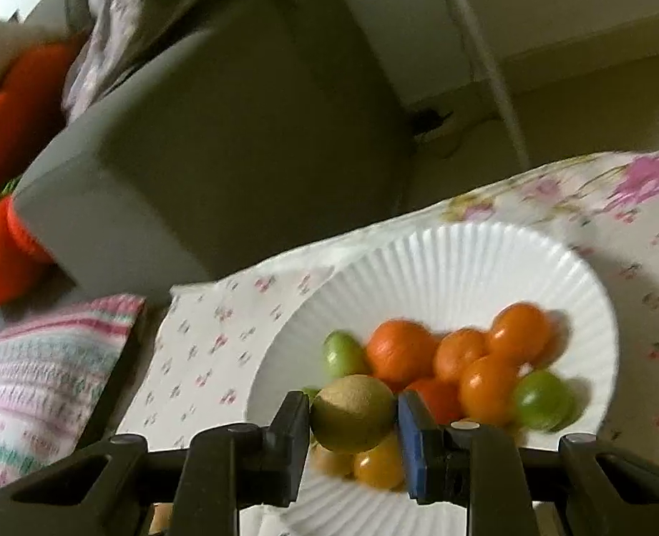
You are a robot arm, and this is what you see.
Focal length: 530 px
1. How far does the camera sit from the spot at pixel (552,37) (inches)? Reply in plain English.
In camera coordinates, the spot at pixel (552,37) has a depth of 42.5 in.
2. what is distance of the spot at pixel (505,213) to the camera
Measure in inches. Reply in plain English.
The spot at pixel (505,213) has a depth from the camera of 15.2 in.
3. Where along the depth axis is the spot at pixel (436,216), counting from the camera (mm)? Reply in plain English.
The distance from the camera to the spot at pixel (436,216) is 425 mm.
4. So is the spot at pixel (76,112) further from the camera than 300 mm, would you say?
Yep.
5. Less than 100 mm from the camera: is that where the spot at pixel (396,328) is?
Nope.
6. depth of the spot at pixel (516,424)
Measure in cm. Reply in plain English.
The spot at pixel (516,424) is at a depth of 23.5 cm.
